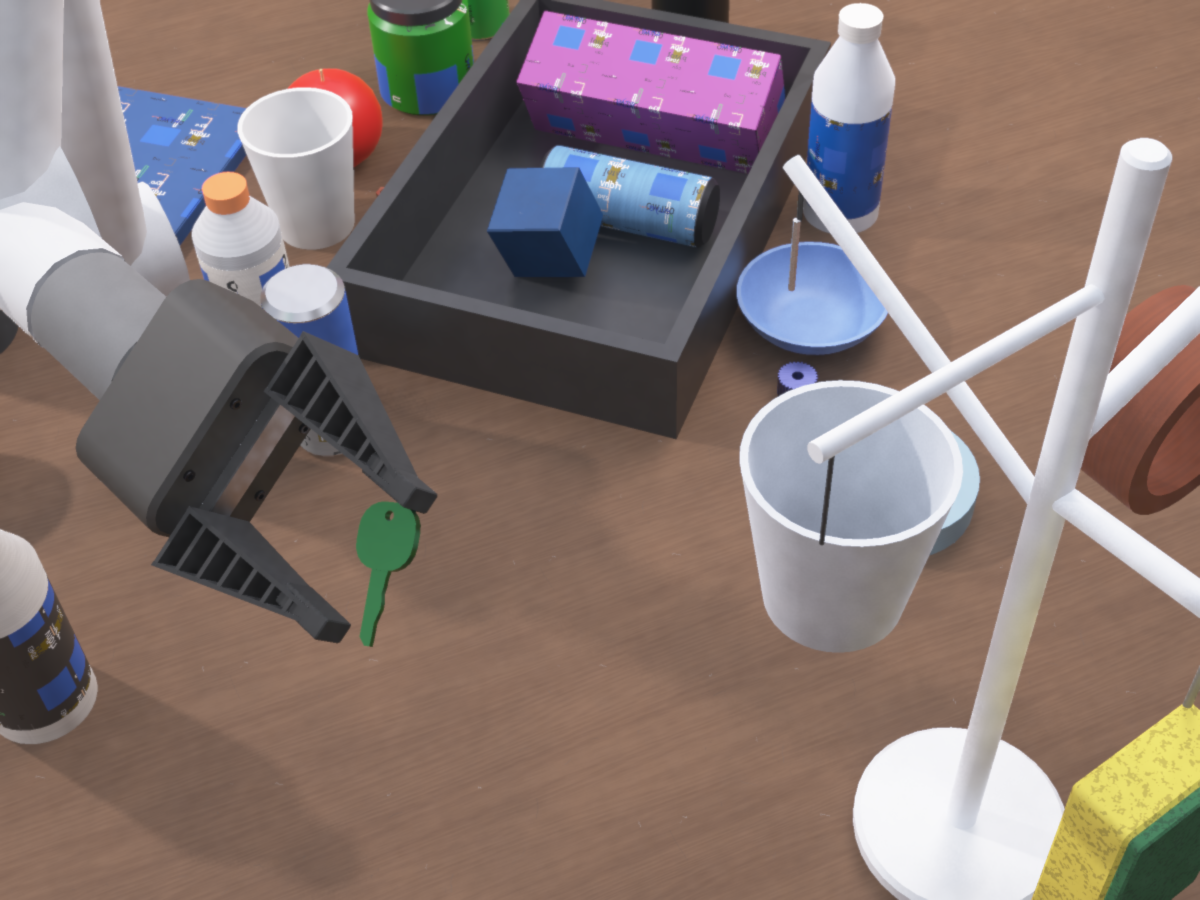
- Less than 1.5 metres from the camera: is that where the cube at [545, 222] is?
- Yes
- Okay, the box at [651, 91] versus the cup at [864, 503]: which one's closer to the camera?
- the cup
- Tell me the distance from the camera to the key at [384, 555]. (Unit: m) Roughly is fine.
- I'd estimate 0.60 metres.
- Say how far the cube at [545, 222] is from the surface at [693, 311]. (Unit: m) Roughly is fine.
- My estimate is 0.14 metres.
